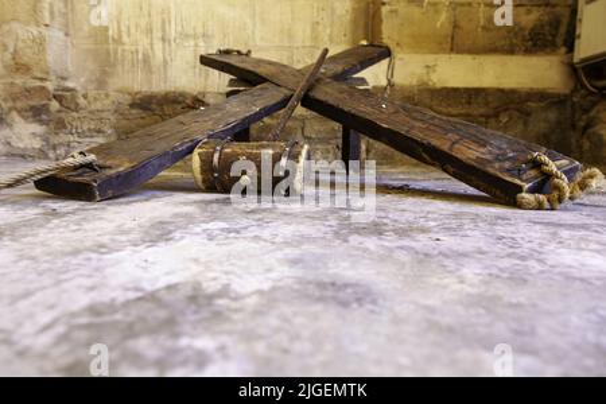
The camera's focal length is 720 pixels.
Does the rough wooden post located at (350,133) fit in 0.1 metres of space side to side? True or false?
True.
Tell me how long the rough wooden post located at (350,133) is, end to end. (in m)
Somewhere around 0.35 metres.
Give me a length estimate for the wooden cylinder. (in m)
Around 0.30 metres, longest side.
